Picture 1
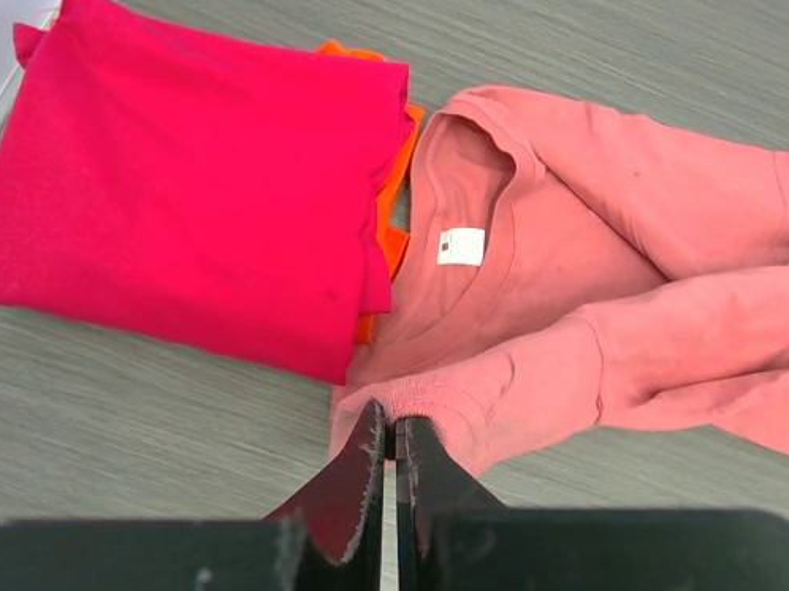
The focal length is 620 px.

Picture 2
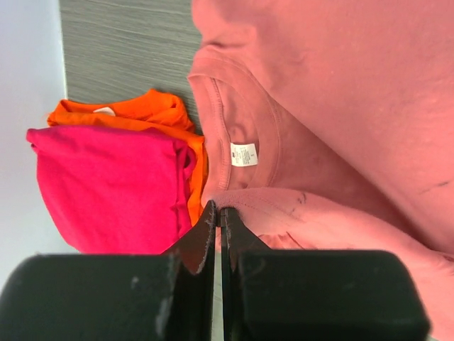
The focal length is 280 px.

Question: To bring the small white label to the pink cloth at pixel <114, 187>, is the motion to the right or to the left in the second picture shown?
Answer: left

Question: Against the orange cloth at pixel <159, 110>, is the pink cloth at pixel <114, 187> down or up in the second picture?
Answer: down

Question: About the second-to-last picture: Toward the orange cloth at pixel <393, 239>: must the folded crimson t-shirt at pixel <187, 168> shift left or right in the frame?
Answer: right

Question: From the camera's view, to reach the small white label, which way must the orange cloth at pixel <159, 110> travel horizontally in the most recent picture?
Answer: right

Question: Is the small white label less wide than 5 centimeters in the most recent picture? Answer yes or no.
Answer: yes

